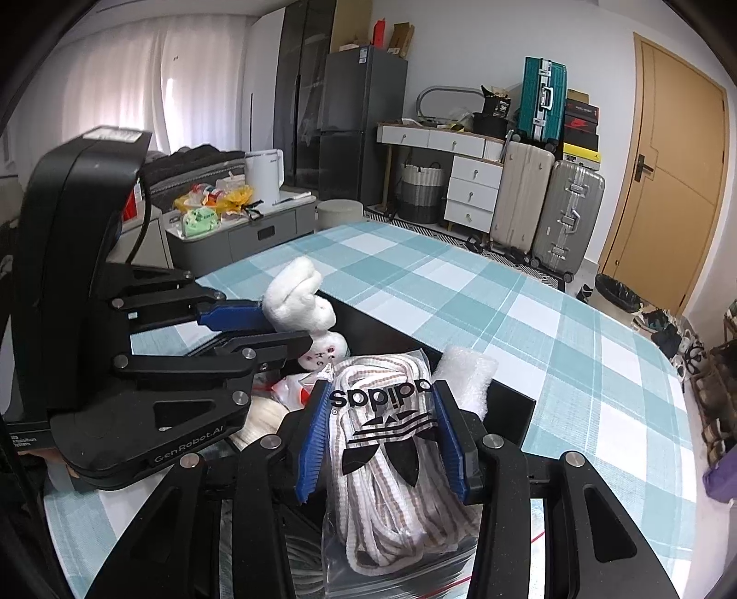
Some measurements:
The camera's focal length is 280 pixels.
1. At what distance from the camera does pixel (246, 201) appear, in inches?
The depth is 34.7 inches.
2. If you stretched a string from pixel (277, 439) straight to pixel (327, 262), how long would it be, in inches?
It comes to 15.5 inches.
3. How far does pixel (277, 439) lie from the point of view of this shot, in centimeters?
It's 6.9 centimeters away.
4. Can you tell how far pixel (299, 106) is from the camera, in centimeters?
228.4 centimeters, roughly.
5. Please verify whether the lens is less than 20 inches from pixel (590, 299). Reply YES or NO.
NO
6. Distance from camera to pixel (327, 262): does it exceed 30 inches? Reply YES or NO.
NO
